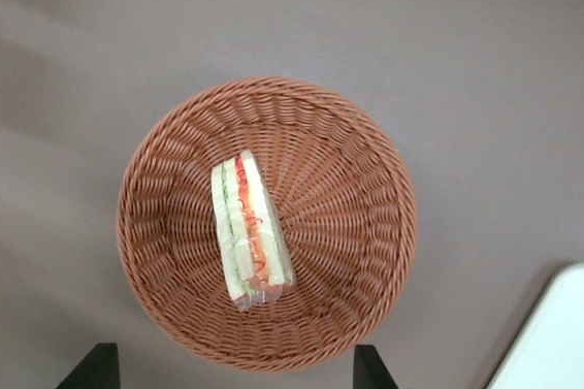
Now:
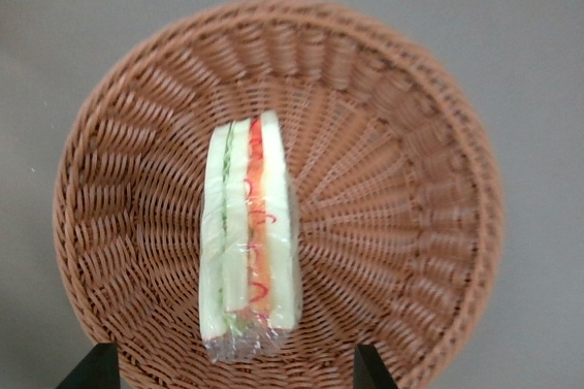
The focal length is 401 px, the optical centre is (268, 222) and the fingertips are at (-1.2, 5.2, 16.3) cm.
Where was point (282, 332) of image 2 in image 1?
[278, 287]
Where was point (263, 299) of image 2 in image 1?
[263, 269]
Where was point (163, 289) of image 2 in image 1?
[199, 285]
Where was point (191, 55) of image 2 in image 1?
[187, 125]
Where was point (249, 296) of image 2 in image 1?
[254, 269]
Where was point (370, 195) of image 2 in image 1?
[327, 191]
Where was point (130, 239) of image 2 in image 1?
[170, 255]
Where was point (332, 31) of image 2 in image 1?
[274, 93]
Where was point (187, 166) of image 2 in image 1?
[198, 197]
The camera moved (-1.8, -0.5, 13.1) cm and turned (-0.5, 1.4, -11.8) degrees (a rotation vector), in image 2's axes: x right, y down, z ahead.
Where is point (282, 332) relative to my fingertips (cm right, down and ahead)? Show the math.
Same point in image 1: (278, 287)
Lens distortion: small
Corrected for the turn = (278, 287) rotated by (0.5, -1.4, 11.8) degrees = (255, 283)
Disparity in y = 283 - 332 = -49 px
Pixels from centre = 283 - 222 = 61 px
Depth = (focal length * move down - pixels from centre * move ahead) / disparity = (401 * (-0.5) - 61 * 13.1) / (-49) = (-200.5 - 799.1) / (-49) = -999.6 / (-49) = 20.4 cm
Right of the camera = (x - centre x) * depth / focal length = (282 - 268) * 20.4 / 401 = 0.7 cm
Down from the camera = (y - centre y) * depth / focal length = (332 - 222) * 20.4 / 401 = 5.6 cm
Offset = (right, down, depth) - fingertips = (0.7, 5.6, 20.4) - (-1.2, 5.2, 16.3) = (1.9, 0.4, 4.1) cm
Would closing now pinch that exact spot? no
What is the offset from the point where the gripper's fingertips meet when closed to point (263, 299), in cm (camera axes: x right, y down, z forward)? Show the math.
Same point in image 1: (263, 269)
Lens distortion: small
Corrected for the turn = (263, 269) rotated by (0.5, -1.4, 11.8) degrees = (244, 263)
Disparity in y = 263 - 299 = -36 px
Pixels from centre = 263 - 222 = 41 px
Depth = (focal length * move down - pixels from centre * move ahead) / disparity = (401 * (-0.5) - 41 * 13.1) / (-36) = (-200.5 - 537.1) / (-36) = -737.6 / (-36) = 20.5 cm
Right of the camera = (x - centre x) * depth / focal length = (263 - 268) * 20.5 / 401 = -0.3 cm
Down from the camera = (y - centre y) * depth / focal length = (299 - 222) * 20.5 / 401 = 3.9 cm
Offset = (right, down, depth) - fingertips = (-0.3, 3.9, 20.5) - (-1.2, 5.2, 16.3) = (0.9, -1.3, 4.2) cm
Would closing now pinch that exact spot? no
